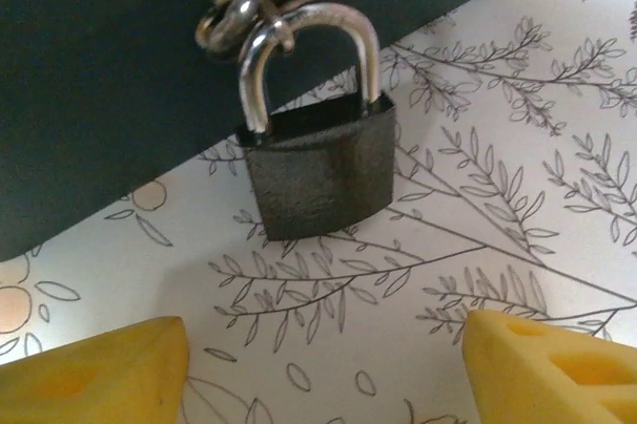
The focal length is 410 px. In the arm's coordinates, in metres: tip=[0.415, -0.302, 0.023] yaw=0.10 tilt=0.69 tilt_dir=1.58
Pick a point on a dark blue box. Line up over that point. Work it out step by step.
Dark blue box: at (82, 86)
Spot straight below the gripper: (324, 328)
Gap right in the image ≈ -0.038 m
Gap up in the image ≈ 0.039 m
Image right, in the arm's axes = (cos(yaw), sin(yaw)) = (cos(0.10), sin(0.10)) = (0.995, 0.100)
Image up, in the arm's axes = (-sin(yaw), cos(yaw)) = (-0.100, 0.995)
Move = gap right * image right + gap up * image up = -0.038 * (0.995, 0.100) + 0.039 * (-0.100, 0.995) = (-0.042, 0.035) m
Target = tip + move = (0.415, -0.302) + (-0.042, 0.035) = (0.373, -0.267) m
Distance to move = sqrt((-0.042)^2 + 0.035^2) = 0.055 m
Lined up already (within 0.02 m)? 0.055 >= 0.02, so no
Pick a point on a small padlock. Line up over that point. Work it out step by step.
Small padlock: at (320, 166)
Spot straight below the gripper: (324, 328)
Gap right in the image ≈ -0.003 m
Gap up in the image ≈ 0.033 m
Image right, in the arm's axes = (cos(yaw), sin(yaw)) = (cos(0.10), sin(0.10)) = (0.995, 0.100)
Image up, in the arm's axes = (-sin(yaw), cos(yaw)) = (-0.100, 0.995)
Move = gap right * image right + gap up * image up = -0.003 * (0.995, 0.100) + 0.033 * (-0.100, 0.995) = (-0.006, 0.033) m
Target = tip + move = (0.415, -0.302) + (-0.006, 0.033) = (0.409, -0.269) m
Distance to move = sqrt((-0.006)^2 + 0.033^2) = 0.034 m
Lined up already (within 0.02 m)? 0.034 >= 0.02, so no
